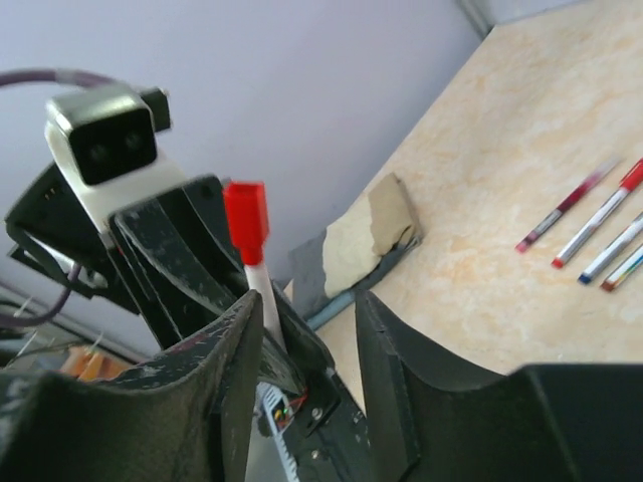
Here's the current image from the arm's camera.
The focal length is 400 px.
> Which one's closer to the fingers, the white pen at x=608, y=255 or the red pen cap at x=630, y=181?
The answer is the white pen.
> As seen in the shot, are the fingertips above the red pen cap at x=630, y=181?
No.
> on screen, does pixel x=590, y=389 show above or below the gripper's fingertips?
In the photo, pixel x=590, y=389 is below the gripper's fingertips.
